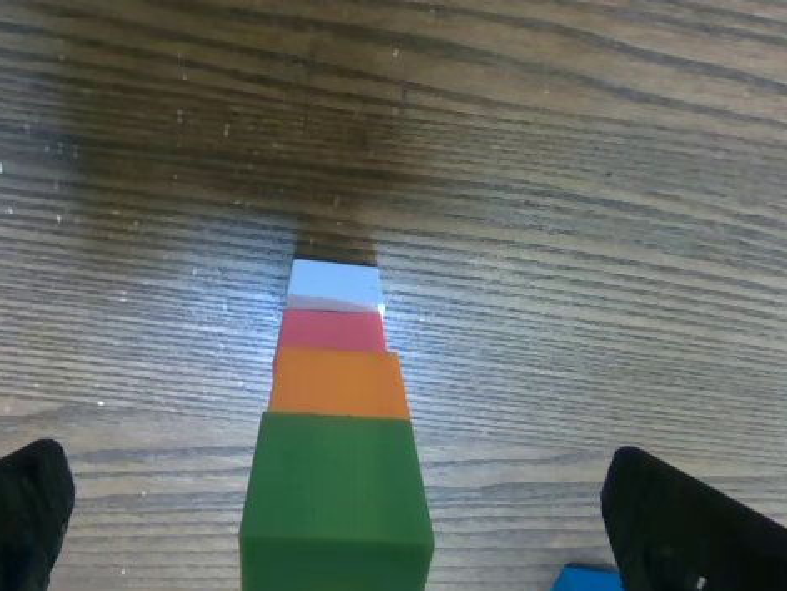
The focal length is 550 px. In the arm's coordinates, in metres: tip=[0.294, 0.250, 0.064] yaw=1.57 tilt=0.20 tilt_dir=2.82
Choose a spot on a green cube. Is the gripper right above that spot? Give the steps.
Green cube: at (334, 526)
Going straight down, the gripper lands at: (339, 468)
Error right in the picture ~ 0.000 m
Error up in the picture ~ 0.007 m, after correcting for the viewing angle (in raw pixels, the point is below the landing spot)
Picture right, in the arm's axes = (cos(yaw), sin(yaw)) = (cos(1.57), sin(1.57)) = (0.001, 1.000)
Picture up, in the arm's axes = (-sin(yaw), cos(yaw)) = (-1.000, 0.001)
Move = error right * picture right + error up * picture up = 0.000 * (0.001, 1.000) + 0.007 * (-1.000, 0.001) = (-0.007, 0.000) m
Goal = tip + move = (0.294, 0.250) + (-0.007, 0.000) = (0.287, 0.250) m
Length of the move = sqrt((-0.007)**2 + 0.000**2) = 0.007 m
Lined up (within 0.02 m)? 0.007 < 0.02, so yes
